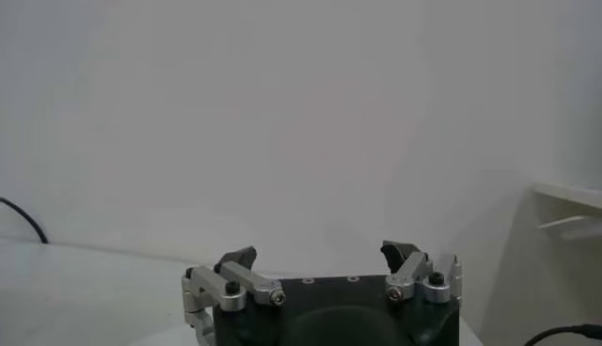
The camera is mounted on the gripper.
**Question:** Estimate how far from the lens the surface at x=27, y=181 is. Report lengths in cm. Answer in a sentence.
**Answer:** Looking through the camera, the surface at x=27, y=181 is about 53.2 cm away.

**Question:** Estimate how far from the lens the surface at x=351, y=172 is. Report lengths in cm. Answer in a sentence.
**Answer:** Looking through the camera, the surface at x=351, y=172 is about 51.1 cm away.

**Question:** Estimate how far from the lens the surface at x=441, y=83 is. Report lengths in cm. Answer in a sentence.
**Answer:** Looking through the camera, the surface at x=441, y=83 is about 47.9 cm away.

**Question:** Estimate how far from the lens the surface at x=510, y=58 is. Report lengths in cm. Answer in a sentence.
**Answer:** Looking through the camera, the surface at x=510, y=58 is about 46.9 cm away.

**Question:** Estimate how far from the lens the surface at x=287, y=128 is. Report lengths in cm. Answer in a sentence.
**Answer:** Looking through the camera, the surface at x=287, y=128 is about 50.3 cm away.

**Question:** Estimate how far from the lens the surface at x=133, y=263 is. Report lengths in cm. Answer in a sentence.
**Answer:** Looking through the camera, the surface at x=133, y=263 is about 51.8 cm away.

